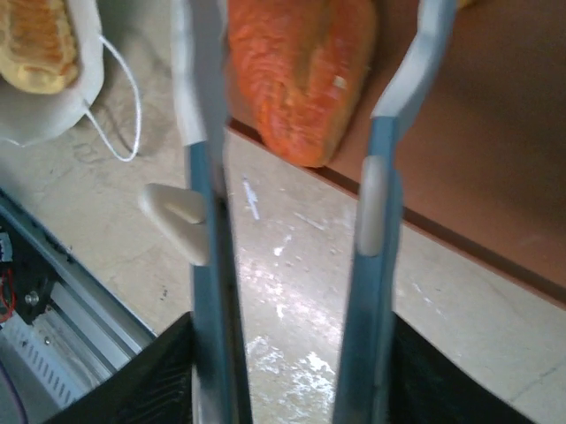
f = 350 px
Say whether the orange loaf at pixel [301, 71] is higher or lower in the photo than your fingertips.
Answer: The orange loaf at pixel [301, 71] is higher in the photo.
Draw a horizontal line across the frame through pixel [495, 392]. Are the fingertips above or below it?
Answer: The fingertips appear above pixel [495, 392] in the frame.
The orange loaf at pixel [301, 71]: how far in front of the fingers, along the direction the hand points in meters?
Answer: Along where the gripper points, the separation between its tips and the orange loaf at pixel [301, 71] is 0.145m.
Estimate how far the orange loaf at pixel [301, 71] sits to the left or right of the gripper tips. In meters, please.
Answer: Lining my fingers up with the orange loaf at pixel [301, 71] takes a sideways move of 0.007m to the right.
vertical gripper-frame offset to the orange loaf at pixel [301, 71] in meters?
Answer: In the eye-in-hand camera, the up/down gap between the gripper's aim and the orange loaf at pixel [301, 71] is 0.052m up.
